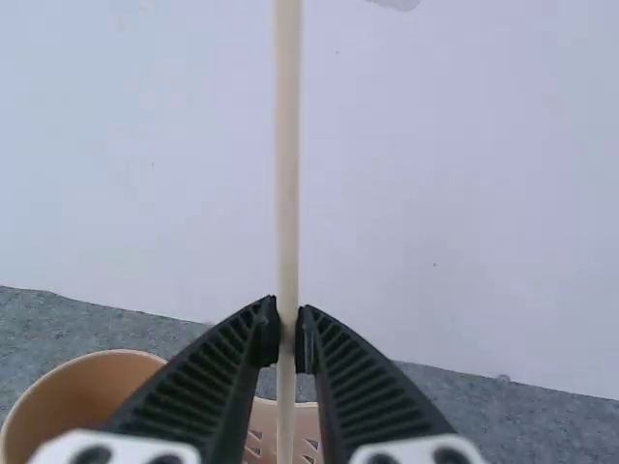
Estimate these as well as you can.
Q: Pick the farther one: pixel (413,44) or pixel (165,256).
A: pixel (165,256)
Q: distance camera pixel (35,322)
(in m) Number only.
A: 0.463
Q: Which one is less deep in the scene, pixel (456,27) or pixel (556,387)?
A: pixel (456,27)
